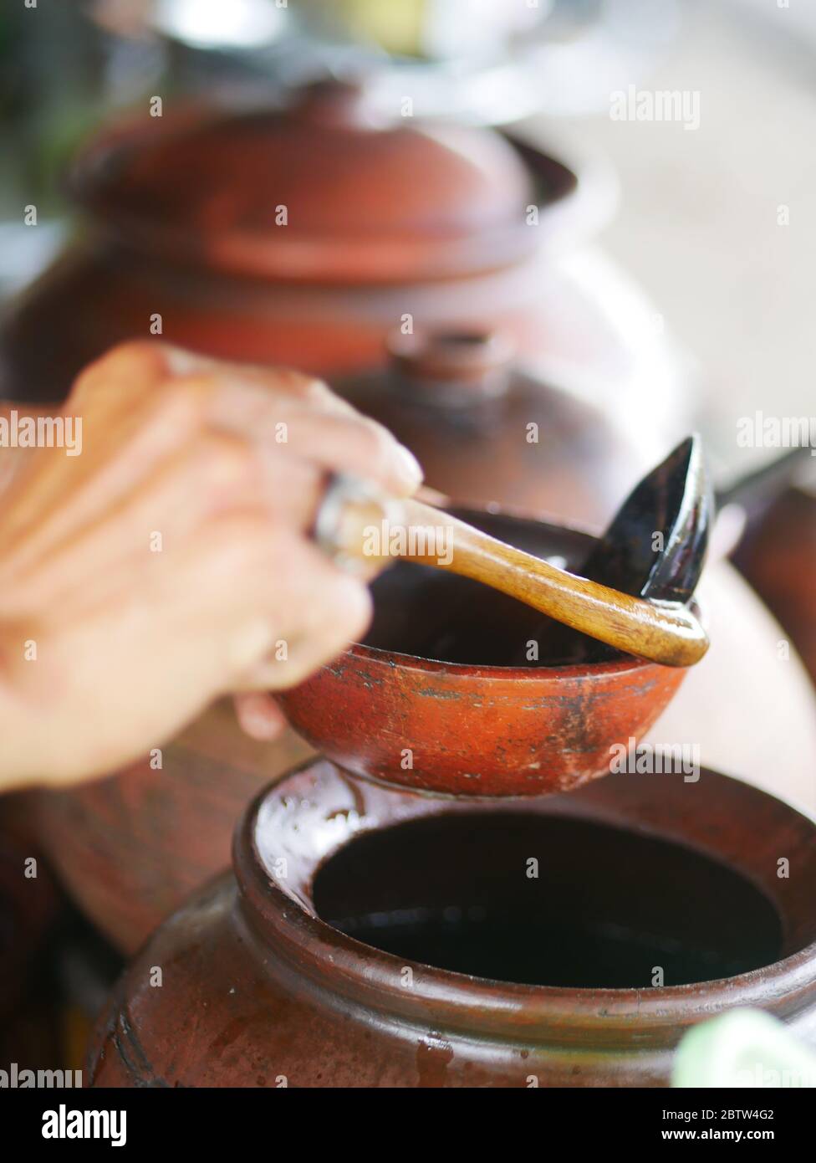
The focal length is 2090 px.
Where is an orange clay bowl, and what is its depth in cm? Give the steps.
Pixel: (471, 688)
Opposite edges: (283, 694), (680, 680)
Size in the image = √((680 - 283)² + (694 - 680)²) = 397 px
True size ≈ 12.2 cm
Depth = focal length · true size / size in the image = 2090 · 12.2 / 397 = 64.2 cm
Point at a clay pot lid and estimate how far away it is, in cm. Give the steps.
Pixel: (318, 190)
Opposite edges: (71, 176), (559, 193)
Size in the image = √((559 - 71)² + (193 - 176)²) = 488 px
True size ≈ 26.6 cm
Depth = focal length · true size / size in the image = 2090 · 26.6 / 488 = 113.9 cm
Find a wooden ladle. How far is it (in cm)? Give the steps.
Pixel: (521, 570)
Opposite edges: (322, 510), (699, 622)
Size in the image = √((699 - 322)² + (622 - 510)²) = 393 px
True size ≈ 11.6 cm
Depth = focal length · true size / size in the image = 2090 · 11.6 / 393 = 61.7 cm
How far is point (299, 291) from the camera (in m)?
1.100
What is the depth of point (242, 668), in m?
0.554
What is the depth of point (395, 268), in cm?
109.2
